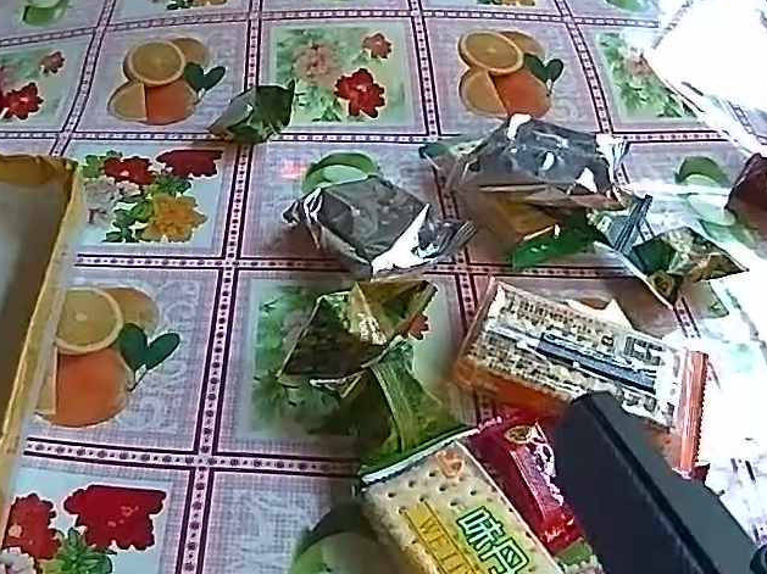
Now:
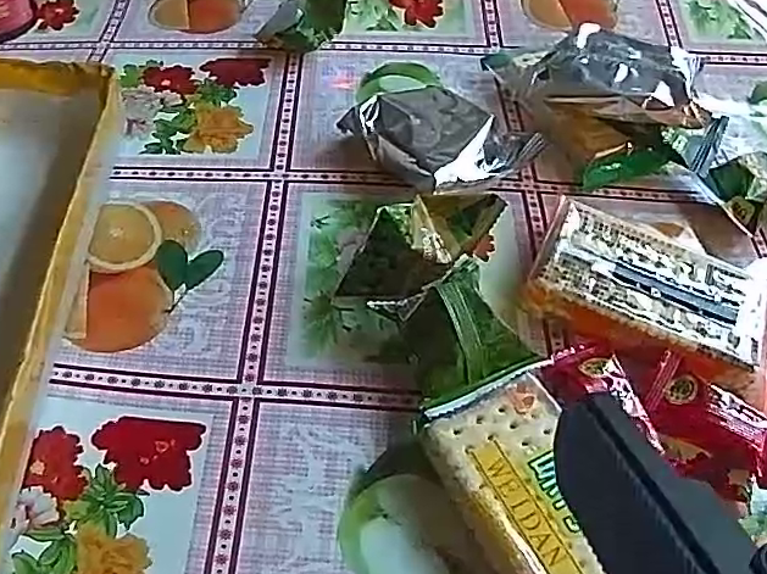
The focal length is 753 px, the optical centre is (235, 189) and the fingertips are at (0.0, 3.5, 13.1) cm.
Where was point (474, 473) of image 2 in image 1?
[407, 531]
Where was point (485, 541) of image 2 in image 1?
out of view
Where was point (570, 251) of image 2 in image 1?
[496, 330]
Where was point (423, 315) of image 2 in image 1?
[361, 391]
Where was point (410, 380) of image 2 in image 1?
[349, 450]
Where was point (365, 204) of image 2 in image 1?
[308, 290]
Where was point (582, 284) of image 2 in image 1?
[507, 359]
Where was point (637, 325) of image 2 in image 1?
[559, 395]
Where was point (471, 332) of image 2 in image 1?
[403, 406]
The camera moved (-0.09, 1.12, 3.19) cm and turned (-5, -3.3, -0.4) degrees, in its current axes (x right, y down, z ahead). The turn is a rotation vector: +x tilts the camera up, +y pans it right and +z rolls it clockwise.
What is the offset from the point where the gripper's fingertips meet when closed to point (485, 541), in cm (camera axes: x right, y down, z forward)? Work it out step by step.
In image 1: out of view, so can't triangulate
Depth by eye ≈ 21.1 cm
Right of the camera ≈ 8.0 cm
Down from the camera ≈ 11.2 cm
Offset = (right, down, depth) - fingertips = (8.0, 11.2, 21.1) - (0.0, 3.5, 13.1) = (8.0, 7.7, 8.0) cm
Would closing now pinch that exact spot? no
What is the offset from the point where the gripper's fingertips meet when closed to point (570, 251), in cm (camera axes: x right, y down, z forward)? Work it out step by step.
In image 1: (496, 330)
Lens distortion: too large to triangulate
Depth by eye ≈ 28.5 cm
Right of the camera ≈ 13.7 cm
Down from the camera ≈ 2.5 cm
Offset = (right, down, depth) - fingertips = (13.7, 2.5, 28.5) - (0.0, 3.5, 13.1) = (13.7, -1.0, 15.4) cm
Would closing now pinch that exact spot? no
